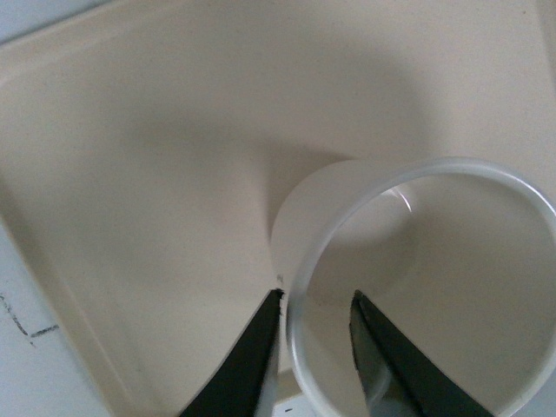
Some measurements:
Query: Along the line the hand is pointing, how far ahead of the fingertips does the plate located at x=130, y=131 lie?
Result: 8.4 cm
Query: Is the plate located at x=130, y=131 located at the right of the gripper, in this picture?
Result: no
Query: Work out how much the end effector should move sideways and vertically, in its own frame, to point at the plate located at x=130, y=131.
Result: 7.9 cm to the left, 2.1 cm up
